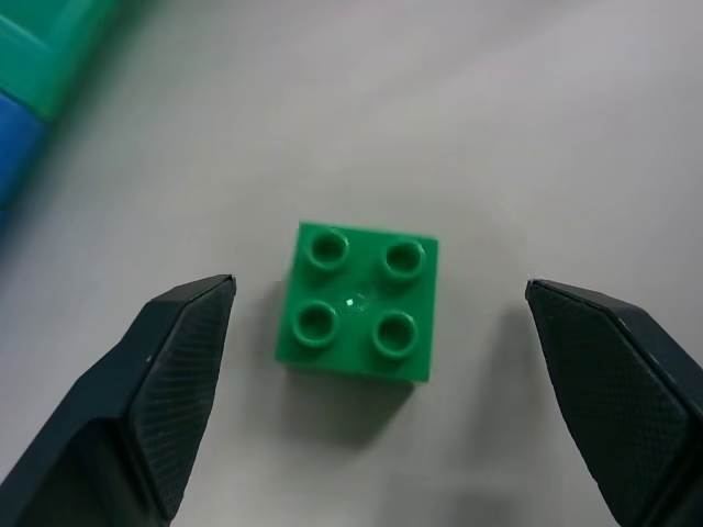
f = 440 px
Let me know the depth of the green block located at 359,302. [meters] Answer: 0.09 meters
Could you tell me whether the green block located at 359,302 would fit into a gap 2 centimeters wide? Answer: no
